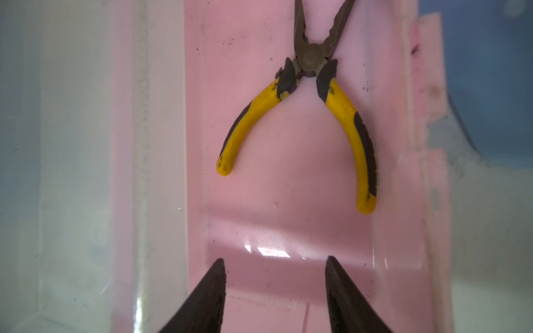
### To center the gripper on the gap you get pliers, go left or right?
Right

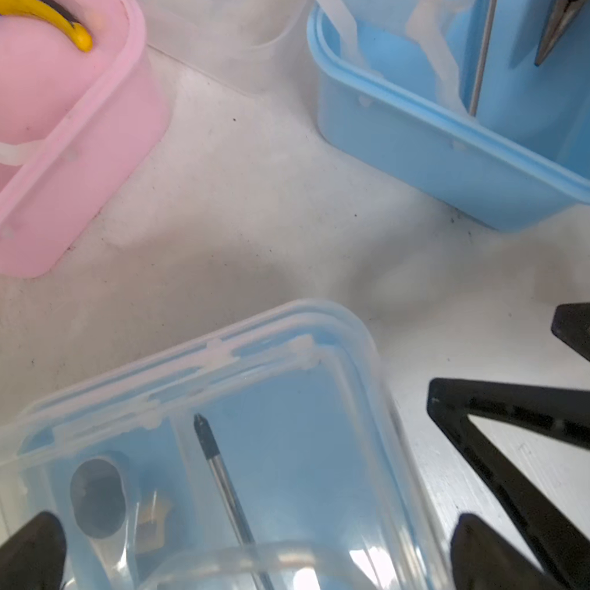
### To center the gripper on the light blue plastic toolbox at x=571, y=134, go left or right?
Right

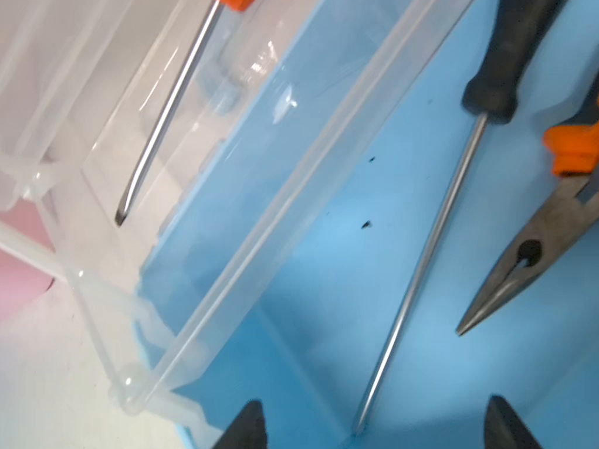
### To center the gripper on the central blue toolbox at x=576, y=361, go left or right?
Right

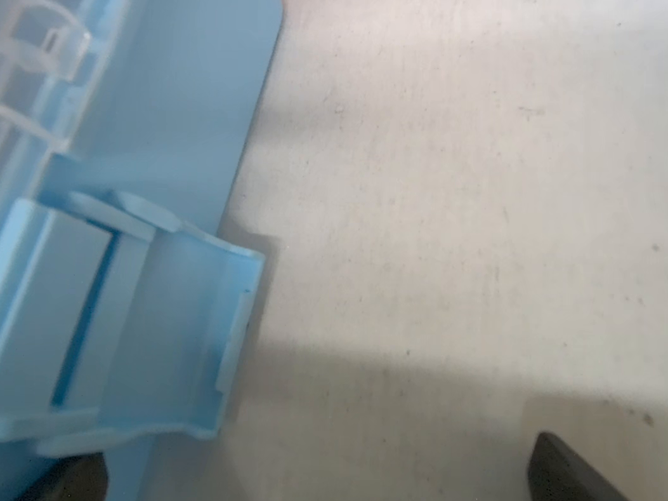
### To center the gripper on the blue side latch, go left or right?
Left

